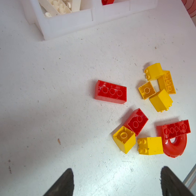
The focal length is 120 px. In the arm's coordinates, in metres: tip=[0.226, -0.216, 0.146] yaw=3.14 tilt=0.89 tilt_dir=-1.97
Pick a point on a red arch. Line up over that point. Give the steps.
Red arch: pixel (174, 138)
Where the gripper would land: (80, 163)
Error right in the image ≈ 0.233 m
Error up in the image ≈ 0.045 m
Image right, in the arm's axes = (cos(yaw), sin(yaw)) = (cos(3.14), sin(3.14)) = (-1.000, 0.002)
Image up, in the arm's axes = (-sin(yaw), cos(yaw)) = (-0.002, -1.000)
Move = error right × image right + error up × image up = 0.233 × (-1.000, 0.002) + 0.045 × (-0.002, -1.000) = (-0.233, -0.045) m
New position = tip + move = (0.226, -0.216) + (-0.233, -0.045) = (-0.007, -0.261) m
Length of the move = √((-0.233)² + (-0.045)²) = 0.237 m
Lined up already (within 0.02 m)? 0.237 ≥ 0.02, so no
